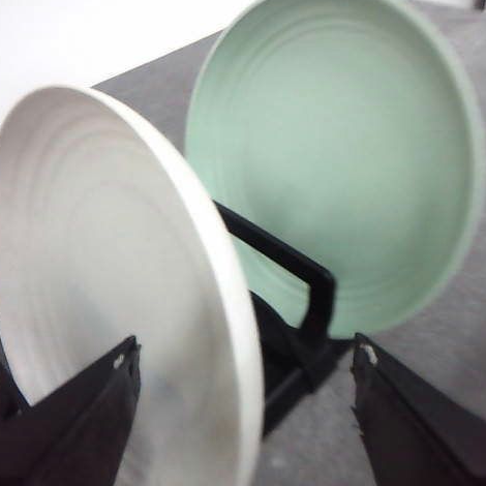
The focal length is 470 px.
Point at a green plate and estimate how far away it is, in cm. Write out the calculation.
Location: (334, 128)
Endpoints: (241, 15), (457, 267)
Span in pixels = √((457 - 241)² + (267 - 15)²) = 332 px
Physical span ≈ 19.4 cm
Distance from the camera = focal length · physical span / span in pixels = 470 · 19.4 / 332 = 27.5 cm
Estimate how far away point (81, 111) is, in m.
0.199
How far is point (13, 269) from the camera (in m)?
0.275
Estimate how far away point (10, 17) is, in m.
0.510
